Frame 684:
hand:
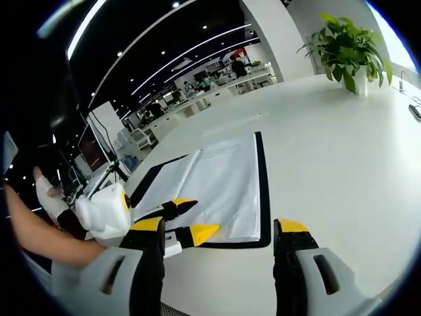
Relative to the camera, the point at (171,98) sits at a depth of 507 centimeters.
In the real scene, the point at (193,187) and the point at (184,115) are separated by 288 centimeters, point to point.
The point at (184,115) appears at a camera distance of 290 centimeters.
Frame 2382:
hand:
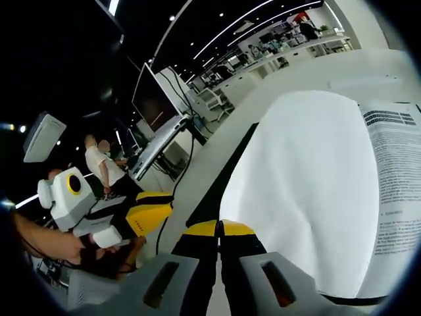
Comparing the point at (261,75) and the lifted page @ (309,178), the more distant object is the point at (261,75).
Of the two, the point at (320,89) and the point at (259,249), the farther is the point at (320,89).
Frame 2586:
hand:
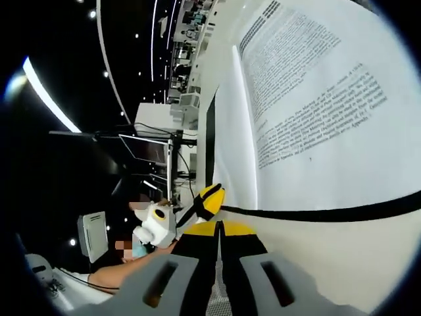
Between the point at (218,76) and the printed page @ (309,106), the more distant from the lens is the point at (218,76).
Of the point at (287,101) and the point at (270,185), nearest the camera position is the point at (287,101).
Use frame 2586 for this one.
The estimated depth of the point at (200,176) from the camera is 53 centimeters.
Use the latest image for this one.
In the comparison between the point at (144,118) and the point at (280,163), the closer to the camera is the point at (280,163).
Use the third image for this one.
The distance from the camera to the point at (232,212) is 23 centimeters.
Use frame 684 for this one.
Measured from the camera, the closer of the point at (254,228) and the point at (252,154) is the point at (254,228).
